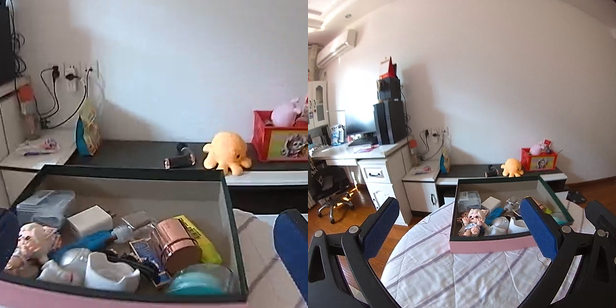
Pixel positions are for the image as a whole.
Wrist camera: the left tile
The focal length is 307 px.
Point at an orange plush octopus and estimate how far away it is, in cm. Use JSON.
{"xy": [227, 153], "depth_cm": 114.1}
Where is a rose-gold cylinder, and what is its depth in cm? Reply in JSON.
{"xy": [180, 245], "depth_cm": 30.7}
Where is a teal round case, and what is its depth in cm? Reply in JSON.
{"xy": [197, 282], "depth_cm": 25.0}
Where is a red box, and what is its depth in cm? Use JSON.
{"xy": [291, 135], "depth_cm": 117.1}
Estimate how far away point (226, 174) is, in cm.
115.3
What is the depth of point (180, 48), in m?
1.322
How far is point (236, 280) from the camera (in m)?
0.246
